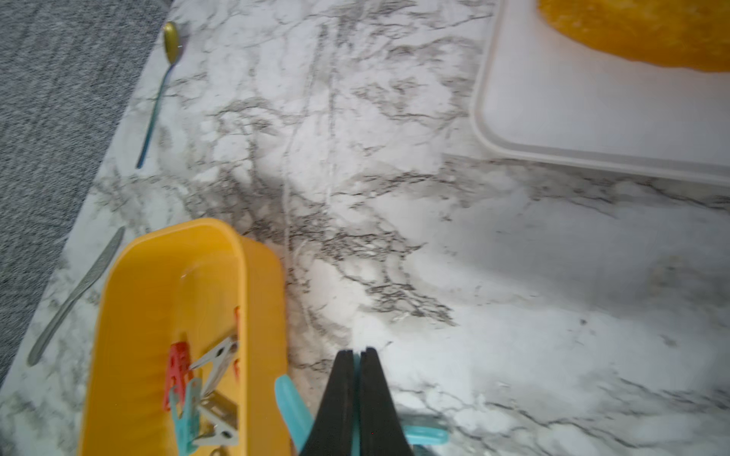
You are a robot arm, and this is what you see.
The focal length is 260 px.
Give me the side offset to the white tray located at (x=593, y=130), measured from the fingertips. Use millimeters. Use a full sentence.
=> To line the gripper up with the white tray located at (x=593, y=130), it needs to move 160 millimeters right.
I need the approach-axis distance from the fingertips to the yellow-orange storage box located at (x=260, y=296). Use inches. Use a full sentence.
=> The approach-axis offset between the TCP and the yellow-orange storage box located at (x=260, y=296) is 3.3 inches.
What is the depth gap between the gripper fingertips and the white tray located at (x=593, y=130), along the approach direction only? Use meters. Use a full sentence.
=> The gripper's remaining advance to be level with the white tray located at (x=593, y=130) is 0.119 meters.
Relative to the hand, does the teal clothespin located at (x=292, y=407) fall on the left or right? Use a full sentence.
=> Relative to the gripper, the teal clothespin located at (x=292, y=407) is on the left.
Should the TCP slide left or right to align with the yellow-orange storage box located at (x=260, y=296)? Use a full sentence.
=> In this image, the yellow-orange storage box located at (x=260, y=296) sits on the gripper's left.
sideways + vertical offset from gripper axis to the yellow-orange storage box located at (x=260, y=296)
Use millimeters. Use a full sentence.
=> To line the gripper up with the yellow-orange storage box located at (x=260, y=296) in its own frame, it should move 72 millimeters left and 42 millimeters down.
